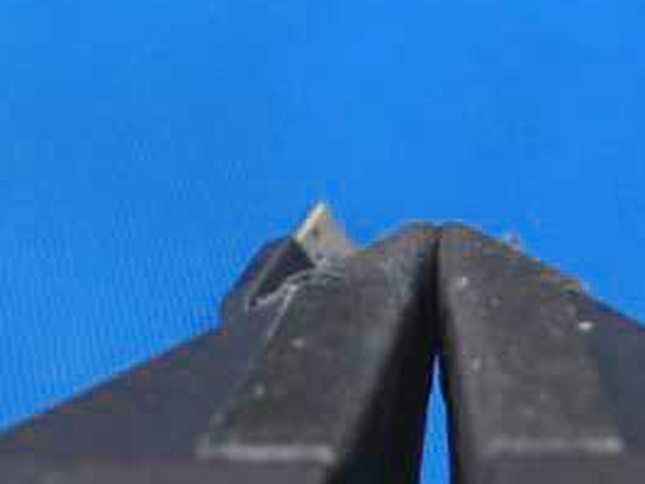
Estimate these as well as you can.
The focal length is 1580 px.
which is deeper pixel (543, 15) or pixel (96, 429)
pixel (543, 15)
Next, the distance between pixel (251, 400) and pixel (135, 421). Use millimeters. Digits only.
8
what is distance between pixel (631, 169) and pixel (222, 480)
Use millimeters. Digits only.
240
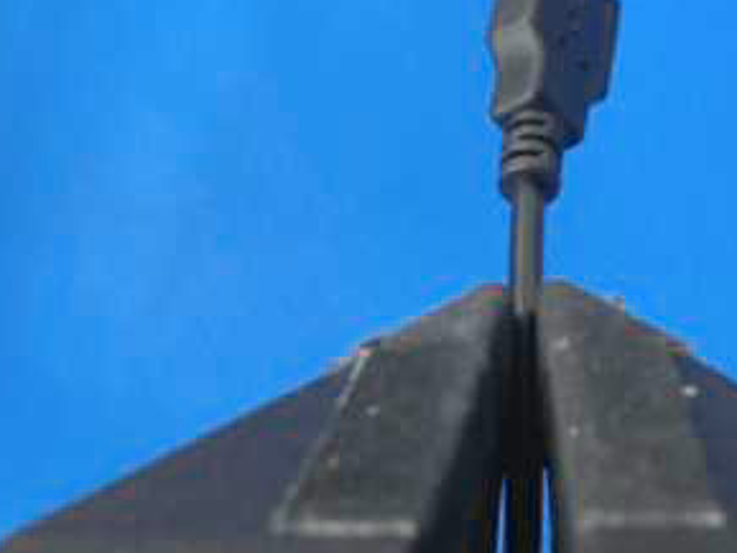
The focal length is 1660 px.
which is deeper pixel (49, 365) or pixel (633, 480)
pixel (49, 365)
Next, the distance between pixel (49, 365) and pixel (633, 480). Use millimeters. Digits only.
194
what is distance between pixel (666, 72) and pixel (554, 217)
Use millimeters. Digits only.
35
